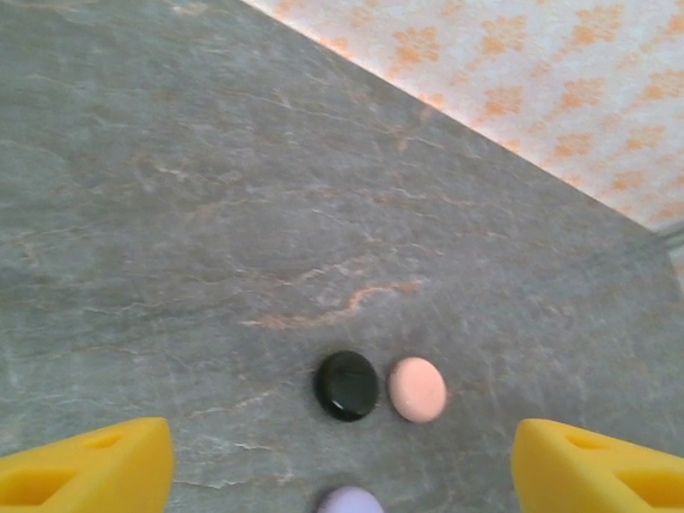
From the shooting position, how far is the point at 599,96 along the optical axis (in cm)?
58.5

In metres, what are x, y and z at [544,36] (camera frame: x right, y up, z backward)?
(0.220, 0.239, -0.514)

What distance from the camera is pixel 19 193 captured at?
0.27 meters

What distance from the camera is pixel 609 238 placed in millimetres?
695

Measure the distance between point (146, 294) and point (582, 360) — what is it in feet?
1.55

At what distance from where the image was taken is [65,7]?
1.115ft

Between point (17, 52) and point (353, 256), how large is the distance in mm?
276

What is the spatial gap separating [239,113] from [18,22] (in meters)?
0.16

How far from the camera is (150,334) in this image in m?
0.28

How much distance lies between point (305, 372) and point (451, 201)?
269 mm

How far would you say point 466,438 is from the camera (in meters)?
0.39

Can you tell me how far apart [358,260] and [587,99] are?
40.0 centimetres

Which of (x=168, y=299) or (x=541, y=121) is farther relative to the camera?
(x=541, y=121)

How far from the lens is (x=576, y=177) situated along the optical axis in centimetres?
71.9

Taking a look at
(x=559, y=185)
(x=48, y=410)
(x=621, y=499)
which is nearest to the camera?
(x=621, y=499)

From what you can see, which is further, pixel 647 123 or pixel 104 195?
pixel 647 123

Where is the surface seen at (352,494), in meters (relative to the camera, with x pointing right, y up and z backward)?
(0.006, -0.151, -0.295)

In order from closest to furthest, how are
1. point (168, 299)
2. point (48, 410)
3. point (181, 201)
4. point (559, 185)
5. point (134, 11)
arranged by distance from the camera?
1. point (48, 410)
2. point (168, 299)
3. point (181, 201)
4. point (134, 11)
5. point (559, 185)

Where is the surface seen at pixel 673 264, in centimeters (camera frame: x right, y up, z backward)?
(59.1, -1.5, -83.8)

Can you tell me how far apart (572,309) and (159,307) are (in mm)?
473

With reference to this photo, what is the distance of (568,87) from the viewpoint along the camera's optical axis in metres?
0.57

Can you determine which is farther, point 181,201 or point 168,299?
point 181,201

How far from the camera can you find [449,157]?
1.774 feet
